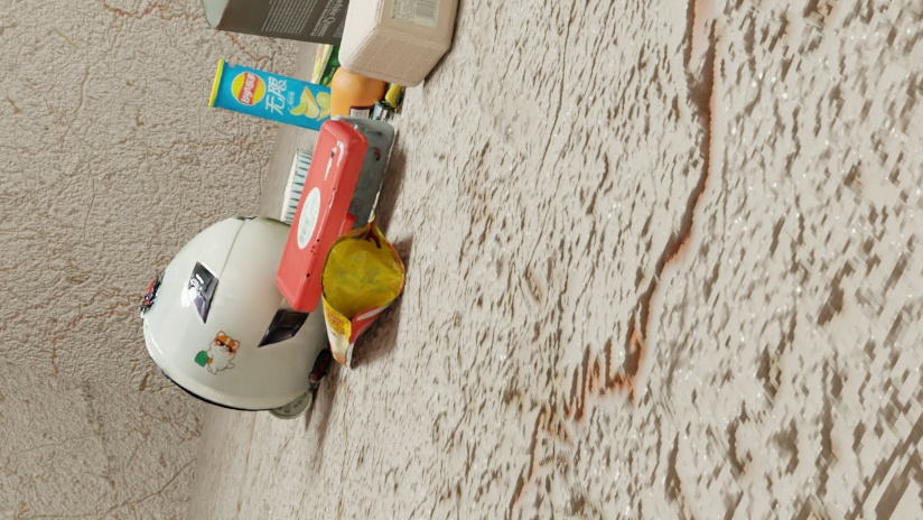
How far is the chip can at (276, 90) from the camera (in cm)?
149.5
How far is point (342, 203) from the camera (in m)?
1.05
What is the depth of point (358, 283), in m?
0.95
